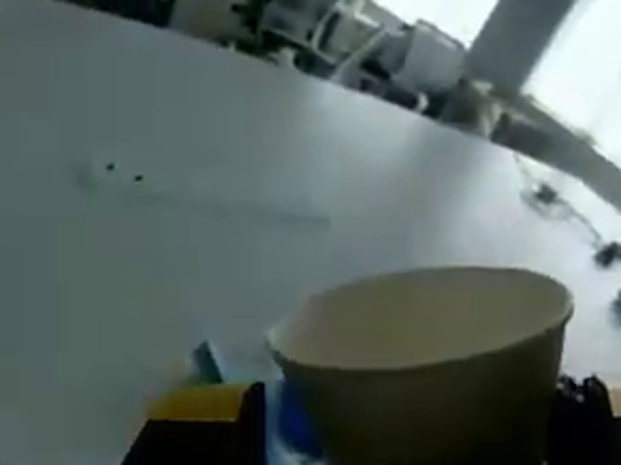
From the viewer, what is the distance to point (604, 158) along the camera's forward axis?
6.720 feet

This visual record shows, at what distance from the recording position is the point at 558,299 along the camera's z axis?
0.093m

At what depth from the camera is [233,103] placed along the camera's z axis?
0.711 metres

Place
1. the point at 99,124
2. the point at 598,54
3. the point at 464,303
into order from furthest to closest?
the point at 598,54
the point at 99,124
the point at 464,303

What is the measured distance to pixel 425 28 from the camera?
2067mm

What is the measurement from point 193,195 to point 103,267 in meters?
0.153

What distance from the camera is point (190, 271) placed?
378 mm

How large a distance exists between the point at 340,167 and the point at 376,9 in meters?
3.783

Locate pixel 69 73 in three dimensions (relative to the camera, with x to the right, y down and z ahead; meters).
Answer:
(-0.350, -0.205, 0.544)

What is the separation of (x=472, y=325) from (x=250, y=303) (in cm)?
30.4

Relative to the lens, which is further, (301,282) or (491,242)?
(491,242)

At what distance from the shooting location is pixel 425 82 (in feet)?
7.315

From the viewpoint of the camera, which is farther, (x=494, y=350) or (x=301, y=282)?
(x=301, y=282)

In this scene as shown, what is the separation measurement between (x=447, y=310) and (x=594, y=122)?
2.620 meters

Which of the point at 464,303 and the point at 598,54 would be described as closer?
the point at 464,303

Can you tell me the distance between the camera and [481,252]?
654 millimetres

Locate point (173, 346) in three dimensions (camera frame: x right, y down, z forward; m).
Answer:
(-0.101, 0.082, 0.310)

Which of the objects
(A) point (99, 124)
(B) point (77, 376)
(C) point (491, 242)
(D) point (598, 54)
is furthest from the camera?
(D) point (598, 54)

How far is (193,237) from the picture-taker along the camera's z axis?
1.361 feet

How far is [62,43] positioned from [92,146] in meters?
0.305

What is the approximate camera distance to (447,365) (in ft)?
0.253

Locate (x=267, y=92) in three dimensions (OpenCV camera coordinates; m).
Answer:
(-0.086, -0.258, 0.823)

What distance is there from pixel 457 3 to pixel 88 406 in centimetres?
368.1
